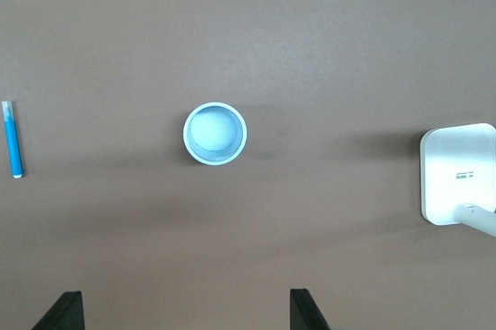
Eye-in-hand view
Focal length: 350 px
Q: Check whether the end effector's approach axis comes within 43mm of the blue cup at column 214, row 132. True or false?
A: False.
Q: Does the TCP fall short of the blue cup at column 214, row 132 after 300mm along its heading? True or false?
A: True.
